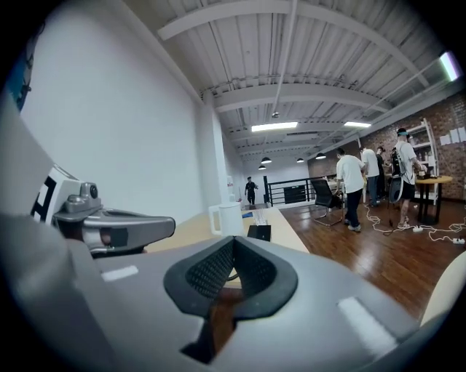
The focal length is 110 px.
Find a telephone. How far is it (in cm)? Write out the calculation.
Position in the image: (260, 233)
Edges: (247, 233), (270, 233)
Apparent size = 270 − 247 = 23 px
Physical size ≈ 11.3 cm
Distance = focal length × physical size / apparent size = 110 × 11.3 / 23 = 54.0 cm
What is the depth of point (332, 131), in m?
3.306
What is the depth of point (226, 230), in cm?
58.1
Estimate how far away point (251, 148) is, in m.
4.735
